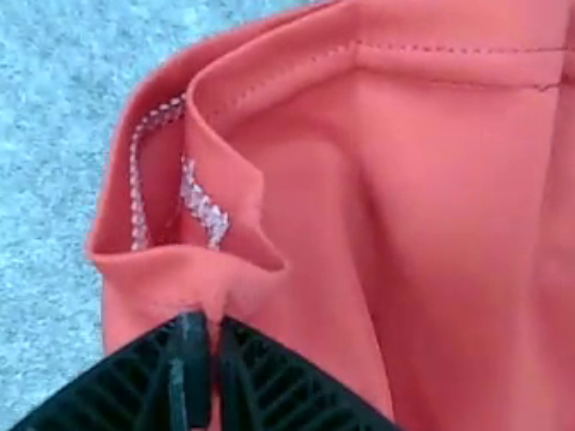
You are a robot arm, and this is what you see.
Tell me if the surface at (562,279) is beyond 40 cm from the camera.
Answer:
no
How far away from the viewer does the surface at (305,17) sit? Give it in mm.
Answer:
It's about 156 mm away.
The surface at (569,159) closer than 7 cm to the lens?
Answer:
no
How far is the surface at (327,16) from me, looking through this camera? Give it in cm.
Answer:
Close to 15.8 cm.
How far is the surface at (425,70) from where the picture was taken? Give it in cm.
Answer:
The depth is 16.4 cm.
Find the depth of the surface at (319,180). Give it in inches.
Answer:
Looks like 6.6 in.
